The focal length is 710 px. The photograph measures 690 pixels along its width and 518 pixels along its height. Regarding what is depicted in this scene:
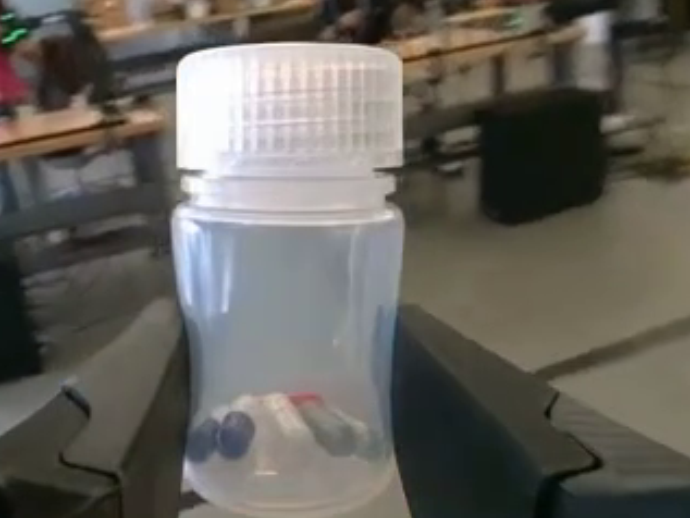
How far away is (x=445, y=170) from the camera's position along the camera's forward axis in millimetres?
4316

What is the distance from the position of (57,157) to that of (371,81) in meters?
3.10

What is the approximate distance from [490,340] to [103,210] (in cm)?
162.3

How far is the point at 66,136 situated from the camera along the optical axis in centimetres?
264.0

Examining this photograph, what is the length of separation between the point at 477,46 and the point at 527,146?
546mm

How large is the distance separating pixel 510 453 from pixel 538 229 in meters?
3.50

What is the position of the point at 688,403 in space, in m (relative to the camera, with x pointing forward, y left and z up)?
(2.224, -0.973, -0.411)

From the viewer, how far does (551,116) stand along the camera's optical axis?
3406mm

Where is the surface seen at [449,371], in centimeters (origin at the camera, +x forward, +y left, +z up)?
(8.5, -1.2, -1.3)

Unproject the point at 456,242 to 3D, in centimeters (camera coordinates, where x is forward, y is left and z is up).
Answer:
(340.0, -50.0, 8.0)

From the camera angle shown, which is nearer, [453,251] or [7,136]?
[7,136]

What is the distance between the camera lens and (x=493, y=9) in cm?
366.4

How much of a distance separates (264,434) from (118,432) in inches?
1.24

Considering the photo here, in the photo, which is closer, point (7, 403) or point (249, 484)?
point (249, 484)

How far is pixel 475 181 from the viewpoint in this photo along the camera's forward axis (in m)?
4.13

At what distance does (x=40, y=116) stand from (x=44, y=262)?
0.66 meters

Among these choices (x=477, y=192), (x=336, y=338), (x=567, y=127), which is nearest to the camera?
(x=336, y=338)

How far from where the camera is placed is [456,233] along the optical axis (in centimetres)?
350.4

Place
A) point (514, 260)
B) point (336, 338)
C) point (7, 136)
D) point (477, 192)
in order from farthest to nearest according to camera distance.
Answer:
1. point (477, 192)
2. point (514, 260)
3. point (7, 136)
4. point (336, 338)

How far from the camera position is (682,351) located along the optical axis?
246.2 cm

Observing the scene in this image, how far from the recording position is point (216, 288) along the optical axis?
0.09 metres

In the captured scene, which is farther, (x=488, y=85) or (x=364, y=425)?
(x=488, y=85)

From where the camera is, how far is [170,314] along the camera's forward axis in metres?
0.10
